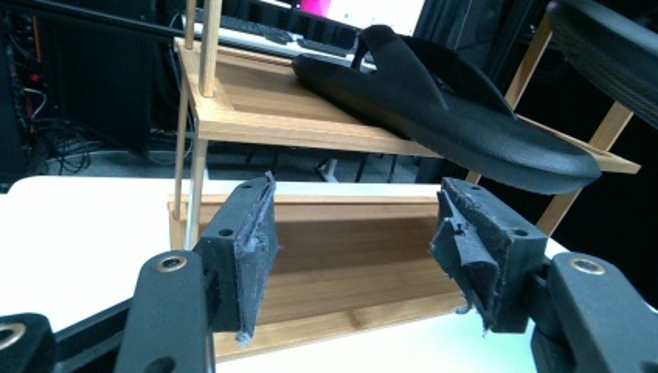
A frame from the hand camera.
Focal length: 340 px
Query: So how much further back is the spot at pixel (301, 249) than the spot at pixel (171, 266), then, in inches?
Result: 12.7 in.
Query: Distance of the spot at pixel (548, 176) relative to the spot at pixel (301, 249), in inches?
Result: 10.8 in.
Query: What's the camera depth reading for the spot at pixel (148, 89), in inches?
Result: 53.3 in.
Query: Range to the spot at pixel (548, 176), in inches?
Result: 6.5 in.
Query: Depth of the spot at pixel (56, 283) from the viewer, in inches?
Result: 10.9 in.
